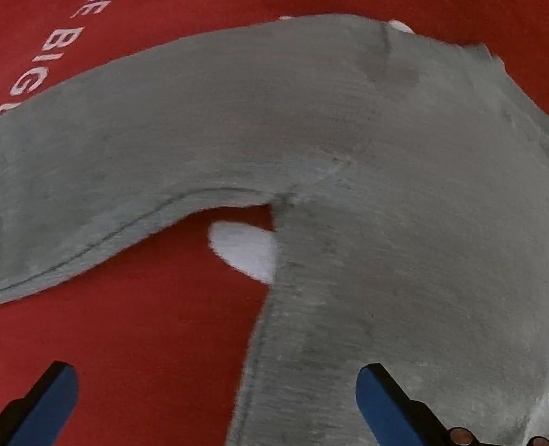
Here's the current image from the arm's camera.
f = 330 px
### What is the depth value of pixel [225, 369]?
Roughly 13.4 cm.

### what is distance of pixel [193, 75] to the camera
Roughly 18.1 cm.

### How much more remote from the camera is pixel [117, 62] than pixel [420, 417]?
Roughly 10.9 cm.

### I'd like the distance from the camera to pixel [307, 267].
Roughly 14.8 cm.

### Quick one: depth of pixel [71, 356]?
Roughly 12.4 cm.

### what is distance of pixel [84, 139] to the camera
Roughly 15.6 cm.

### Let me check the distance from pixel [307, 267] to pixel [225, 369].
Roughly 5.8 cm.

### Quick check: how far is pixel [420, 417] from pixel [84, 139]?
Roughly 19.3 cm.

